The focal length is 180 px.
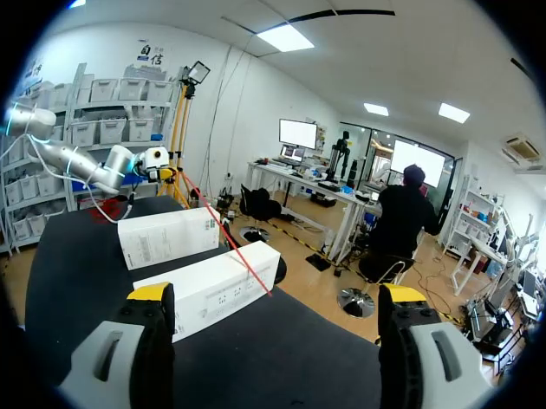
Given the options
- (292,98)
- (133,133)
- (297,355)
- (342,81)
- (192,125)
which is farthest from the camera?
(292,98)

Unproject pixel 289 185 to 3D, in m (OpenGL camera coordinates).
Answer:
(0.247, 0.288, -2.813)

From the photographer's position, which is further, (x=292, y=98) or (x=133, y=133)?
(x=292, y=98)

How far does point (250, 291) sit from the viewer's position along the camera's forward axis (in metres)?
0.329

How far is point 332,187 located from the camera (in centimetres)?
176.7

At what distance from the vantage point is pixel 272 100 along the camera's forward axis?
313.1 centimetres

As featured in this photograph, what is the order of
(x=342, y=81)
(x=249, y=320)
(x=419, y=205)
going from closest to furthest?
(x=249, y=320) < (x=419, y=205) < (x=342, y=81)

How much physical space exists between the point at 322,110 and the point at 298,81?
1390 millimetres

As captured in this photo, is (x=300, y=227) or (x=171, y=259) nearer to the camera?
(x=171, y=259)

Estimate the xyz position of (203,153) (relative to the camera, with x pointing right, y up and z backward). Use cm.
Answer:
(-105.3, 76.6, -254.5)

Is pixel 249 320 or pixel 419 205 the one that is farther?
pixel 419 205

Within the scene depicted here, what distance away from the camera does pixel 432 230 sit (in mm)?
982

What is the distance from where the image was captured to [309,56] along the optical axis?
7.019 feet

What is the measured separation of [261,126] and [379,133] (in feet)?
12.883

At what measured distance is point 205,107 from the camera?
2.268m

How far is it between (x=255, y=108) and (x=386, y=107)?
302.5 centimetres

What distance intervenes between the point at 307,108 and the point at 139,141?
12.368ft

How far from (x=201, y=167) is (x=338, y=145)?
2848 mm

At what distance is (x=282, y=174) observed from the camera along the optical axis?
7.019 ft

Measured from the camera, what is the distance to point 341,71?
235.6 centimetres

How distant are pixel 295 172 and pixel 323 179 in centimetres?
38.4

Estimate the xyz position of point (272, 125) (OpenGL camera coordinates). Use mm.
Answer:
(-14, 1578, -3402)

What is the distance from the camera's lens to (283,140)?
8.612 ft
